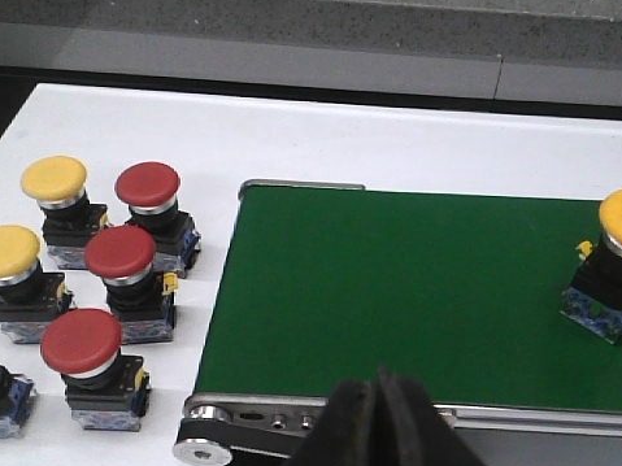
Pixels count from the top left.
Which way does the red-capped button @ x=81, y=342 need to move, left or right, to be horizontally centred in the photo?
Right.
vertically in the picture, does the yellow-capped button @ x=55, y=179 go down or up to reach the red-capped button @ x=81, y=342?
Down.
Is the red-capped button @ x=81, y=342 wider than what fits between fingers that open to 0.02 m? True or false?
True.
